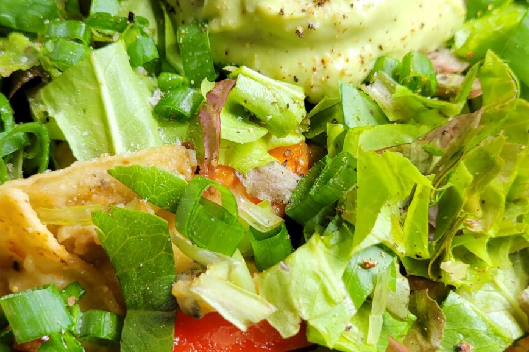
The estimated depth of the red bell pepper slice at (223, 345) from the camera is 9.0 in.
